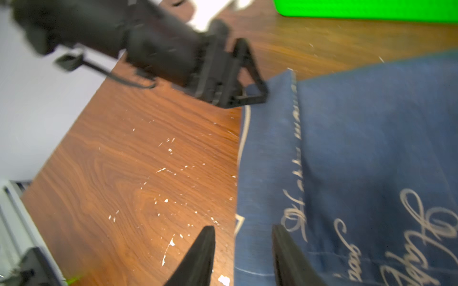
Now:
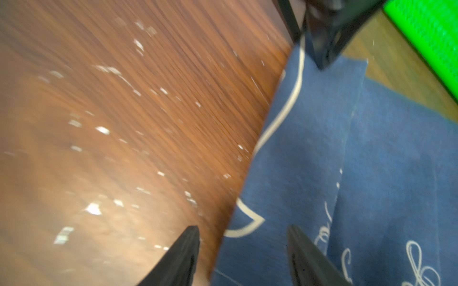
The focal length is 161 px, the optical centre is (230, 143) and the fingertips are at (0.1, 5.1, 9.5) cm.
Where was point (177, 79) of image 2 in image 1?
[190, 156]
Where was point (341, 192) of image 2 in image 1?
[315, 175]
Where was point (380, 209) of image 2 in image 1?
[369, 173]
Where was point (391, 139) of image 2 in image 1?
[354, 108]
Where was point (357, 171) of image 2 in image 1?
[328, 151]
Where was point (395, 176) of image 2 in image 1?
[375, 136]
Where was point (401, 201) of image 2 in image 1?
[387, 156]
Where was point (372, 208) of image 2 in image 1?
[359, 176]
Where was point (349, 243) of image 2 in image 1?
[338, 214]
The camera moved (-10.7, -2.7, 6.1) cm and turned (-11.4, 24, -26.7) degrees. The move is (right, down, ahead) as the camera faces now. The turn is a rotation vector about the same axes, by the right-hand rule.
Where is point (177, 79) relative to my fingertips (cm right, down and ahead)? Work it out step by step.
In image 1: (190, 156)
Lens distortion: small
Without the rotation = (190, 156) rotated by (11.4, -24, 26.7) degrees = (112, 81)
Shift in x = 112 - 177 = -65 px
Pixels from centre = 112 - 230 = -118 px
Depth = (focal length × move right - pixels from centre × move ahead) / shift = (161 × (-10.7) - (-118) × 6.1) / (-65) = (-1722.7 - (-719.8)) / (-65) = -1002.9 / (-65) = 15.4 cm
Right of the camera ≈ -5.1 cm
Down from the camera ≈ -5.7 cm
Offset = (right, down, depth) - fingertips = (-5.1, -5.7, 15.4) - (0.1, 5.1, 9.5) = (-5.2, -10.8, 5.9) cm
Between the fingers? no
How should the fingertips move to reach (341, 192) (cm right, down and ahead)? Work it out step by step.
In image 1: (315, 175)
Lens distortion: small
Without the rotation = (315, 175) rotated by (11.4, -24, 26.7) degrees = (228, 157)
Shift in x = 228 - 341 = -113 px
Pixels from centre = 228 - 230 = -2 px
Depth = (focal length × move right - pixels from centre × move ahead) / shift = (161 × (-10.7) - (-2) × 6.1) / (-113) = (-1722.7 - (-12.2)) / (-113) = -1710.5 / (-113) = 15.1 cm
Right of the camera ≈ 10.4 cm
Down from the camera ≈ 4.4 cm
Offset = (right, down, depth) - fingertips = (10.4, 4.4, 15.1) - (0.1, 5.1, 9.5) = (10.3, -0.7, 5.6) cm
Between the fingers? no
